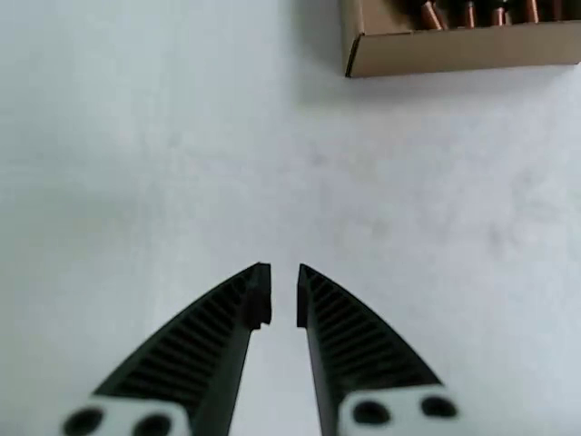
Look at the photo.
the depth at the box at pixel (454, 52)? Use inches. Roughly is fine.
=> About 9 in
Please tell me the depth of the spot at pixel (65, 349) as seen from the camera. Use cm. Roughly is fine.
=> About 25 cm
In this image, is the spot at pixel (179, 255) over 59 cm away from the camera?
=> No
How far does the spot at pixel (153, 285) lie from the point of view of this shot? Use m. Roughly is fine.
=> About 0.25 m
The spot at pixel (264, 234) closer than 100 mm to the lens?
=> No
